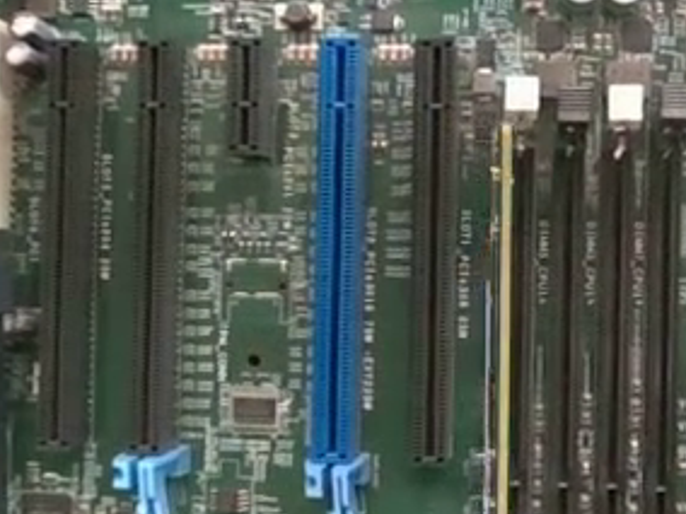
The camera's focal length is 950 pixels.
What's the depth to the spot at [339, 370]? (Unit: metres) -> It's roughly 0.200 metres from the lens.
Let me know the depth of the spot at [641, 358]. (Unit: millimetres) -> Roughly 197 millimetres from the viewpoint.
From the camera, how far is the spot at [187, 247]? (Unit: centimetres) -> Close to 21.7 centimetres.
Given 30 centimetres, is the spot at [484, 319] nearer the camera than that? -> yes
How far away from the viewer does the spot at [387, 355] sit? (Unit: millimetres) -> Close to 208 millimetres.
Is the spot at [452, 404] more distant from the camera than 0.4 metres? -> no
